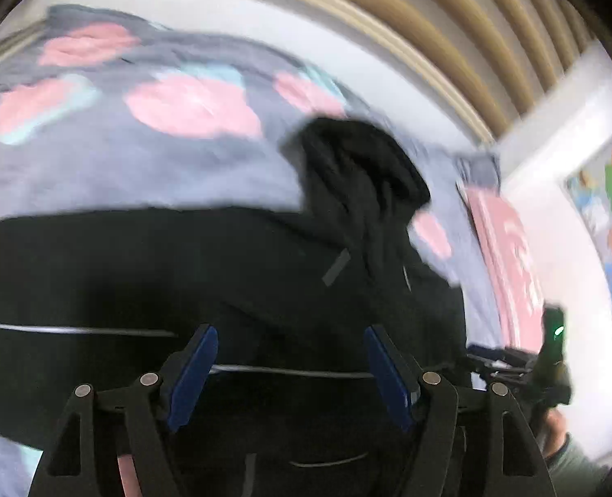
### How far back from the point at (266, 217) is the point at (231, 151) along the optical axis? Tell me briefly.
By about 0.049 meters.

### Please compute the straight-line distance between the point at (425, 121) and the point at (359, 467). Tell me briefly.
Estimated: 1.010 meters.

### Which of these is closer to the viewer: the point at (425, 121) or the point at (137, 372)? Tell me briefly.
That would be the point at (137, 372).

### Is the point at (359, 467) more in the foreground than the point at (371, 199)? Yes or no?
yes

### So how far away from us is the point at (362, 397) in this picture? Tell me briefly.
0.229 meters, roughly.

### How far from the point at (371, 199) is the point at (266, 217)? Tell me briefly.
Roughly 0.204 meters in a straight line.

